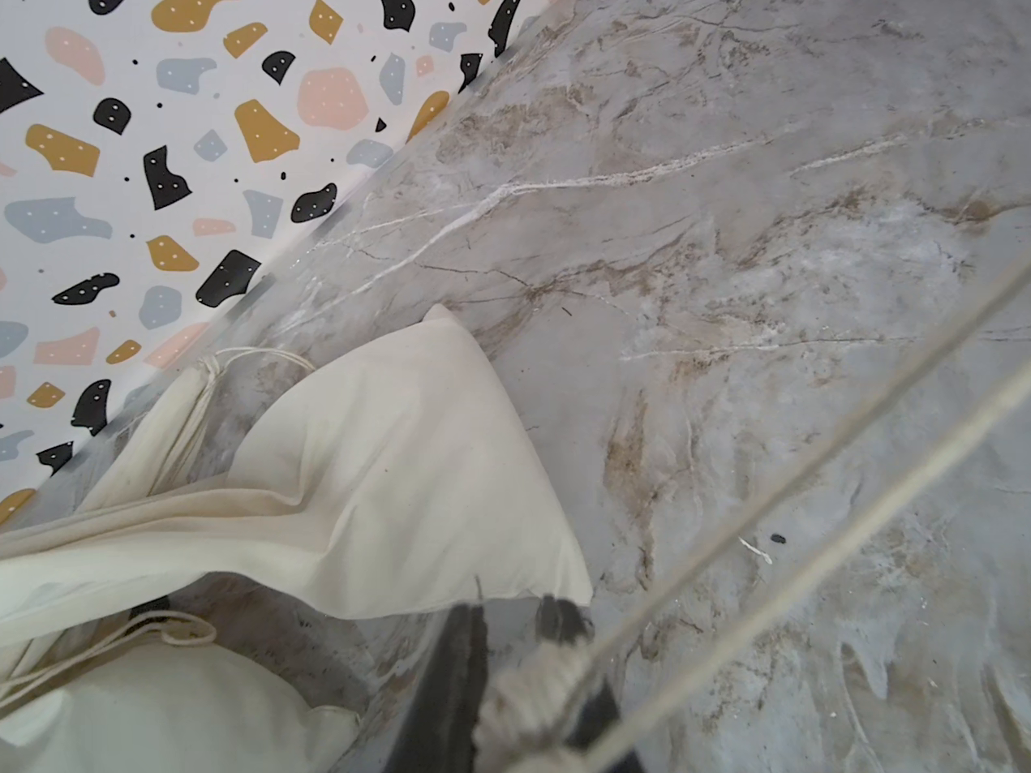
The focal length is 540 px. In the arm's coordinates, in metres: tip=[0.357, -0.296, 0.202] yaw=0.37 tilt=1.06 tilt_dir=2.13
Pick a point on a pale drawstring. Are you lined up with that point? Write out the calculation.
Pale drawstring: at (947, 448)
Where the gripper would land if lowered vertically: (646, 665)
Gap right in the image ≈ 0.149 m
Gap up in the image ≈ 0.078 m
Image right, in the arm's axes = (cos(yaw), sin(yaw)) = (cos(0.37), sin(0.37)) = (0.932, 0.362)
Image up, in the arm's axes = (-sin(yaw), cos(yaw)) = (-0.362, 0.932)
Move = gap right × image right + gap up × image up = 0.149 × (0.932, 0.362) + 0.078 × (-0.362, 0.932) = (0.111, 0.127) m
New position = tip + move = (0.357, -0.296) + (0.111, 0.127) = (0.468, -0.169) m
Length of the move = √(0.111² + 0.127²) = 0.169 m
Lined up (within 0.02 m)? 0.169 ≥ 0.02, so no
